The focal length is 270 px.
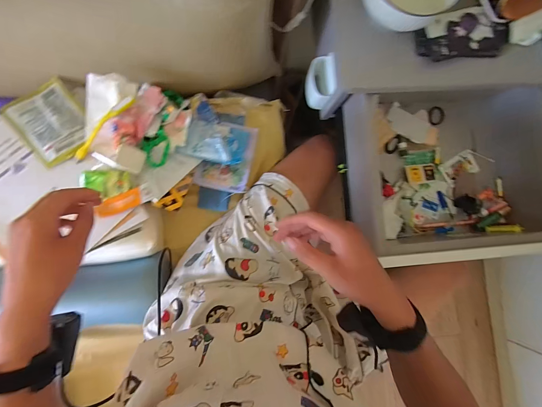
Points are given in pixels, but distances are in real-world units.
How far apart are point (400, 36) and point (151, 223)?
0.575 metres

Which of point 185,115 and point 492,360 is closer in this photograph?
point 185,115

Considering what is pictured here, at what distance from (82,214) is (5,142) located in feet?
1.032

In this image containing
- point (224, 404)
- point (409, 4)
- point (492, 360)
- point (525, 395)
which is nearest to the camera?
point (224, 404)

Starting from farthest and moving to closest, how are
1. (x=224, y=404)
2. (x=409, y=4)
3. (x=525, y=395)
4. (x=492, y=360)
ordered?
(x=492, y=360) → (x=525, y=395) → (x=409, y=4) → (x=224, y=404)

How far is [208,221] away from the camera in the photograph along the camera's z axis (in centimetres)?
61.8

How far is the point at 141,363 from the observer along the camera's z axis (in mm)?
338

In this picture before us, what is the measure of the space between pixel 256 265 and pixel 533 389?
1.294 metres

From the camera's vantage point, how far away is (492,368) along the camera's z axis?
118.5cm

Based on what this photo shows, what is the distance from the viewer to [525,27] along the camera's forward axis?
1.500 ft

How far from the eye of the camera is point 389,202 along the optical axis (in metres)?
0.597

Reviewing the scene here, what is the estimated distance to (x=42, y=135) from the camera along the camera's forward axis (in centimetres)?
49.8

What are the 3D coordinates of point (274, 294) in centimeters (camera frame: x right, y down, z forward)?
(0.6, 16.3, 48.8)

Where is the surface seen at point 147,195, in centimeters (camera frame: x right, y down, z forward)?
(-22.9, -1.6, 50.3)

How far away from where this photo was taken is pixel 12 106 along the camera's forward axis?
1.654 ft

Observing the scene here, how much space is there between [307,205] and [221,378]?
1.118 ft

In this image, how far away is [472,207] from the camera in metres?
0.586

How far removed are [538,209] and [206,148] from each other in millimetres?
717

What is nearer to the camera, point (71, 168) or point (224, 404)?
point (224, 404)

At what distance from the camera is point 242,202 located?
0.566 meters

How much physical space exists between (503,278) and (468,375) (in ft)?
1.677

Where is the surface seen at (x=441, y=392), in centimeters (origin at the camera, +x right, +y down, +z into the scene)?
(21.2, 23.5, 34.0)

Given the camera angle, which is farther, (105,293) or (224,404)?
(105,293)
